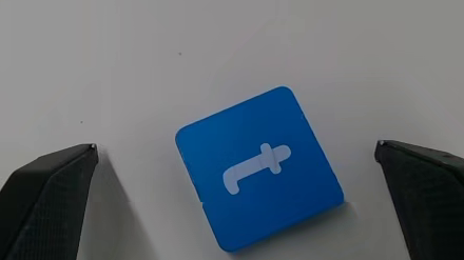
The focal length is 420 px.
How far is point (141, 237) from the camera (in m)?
0.10
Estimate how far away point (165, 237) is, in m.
0.10
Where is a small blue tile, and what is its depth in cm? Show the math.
Position in the image: (262, 175)
Endpoints: (231, 108), (284, 227)
Size in the image = √((284 - 231)² + (227 - 108)²) = 130 px
Real size ≈ 3.0 cm
Distance = focal length × real size / size in the image = 420 × 3.0 / 130 = 9.7 cm
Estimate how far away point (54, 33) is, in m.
0.13
